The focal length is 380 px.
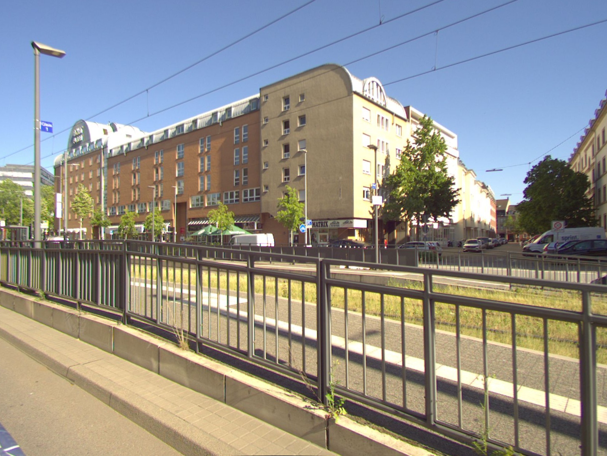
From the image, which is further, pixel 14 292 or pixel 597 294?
pixel 597 294

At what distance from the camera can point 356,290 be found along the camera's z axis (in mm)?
11184

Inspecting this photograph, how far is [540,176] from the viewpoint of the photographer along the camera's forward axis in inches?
1995

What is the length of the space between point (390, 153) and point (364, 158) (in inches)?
245

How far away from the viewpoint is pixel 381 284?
12.0 meters

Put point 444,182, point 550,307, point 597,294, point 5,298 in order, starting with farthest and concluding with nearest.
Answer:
point 444,182
point 597,294
point 550,307
point 5,298

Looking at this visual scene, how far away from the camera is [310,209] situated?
4121cm

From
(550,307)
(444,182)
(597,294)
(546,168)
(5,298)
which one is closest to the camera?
(5,298)

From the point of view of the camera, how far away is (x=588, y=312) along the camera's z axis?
26.2 ft

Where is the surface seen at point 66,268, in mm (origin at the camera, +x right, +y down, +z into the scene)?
(-3515, 577, 5405)

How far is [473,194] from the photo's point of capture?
75.1m

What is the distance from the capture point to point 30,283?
6.44m

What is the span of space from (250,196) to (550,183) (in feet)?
125

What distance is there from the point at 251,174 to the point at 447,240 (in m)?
35.3

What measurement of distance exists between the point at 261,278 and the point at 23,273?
8.77 metres

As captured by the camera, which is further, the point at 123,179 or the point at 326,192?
the point at 123,179

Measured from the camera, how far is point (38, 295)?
6.57 metres

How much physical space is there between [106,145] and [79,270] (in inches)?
3172

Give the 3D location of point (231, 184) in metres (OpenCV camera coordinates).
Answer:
(-9.71, -5.72, 50.46)

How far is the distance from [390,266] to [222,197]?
40395mm

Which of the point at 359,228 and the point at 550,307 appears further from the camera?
the point at 359,228

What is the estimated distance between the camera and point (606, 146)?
43.9 metres

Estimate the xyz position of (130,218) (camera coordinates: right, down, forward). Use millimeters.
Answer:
(-26881, -1419, 57167)
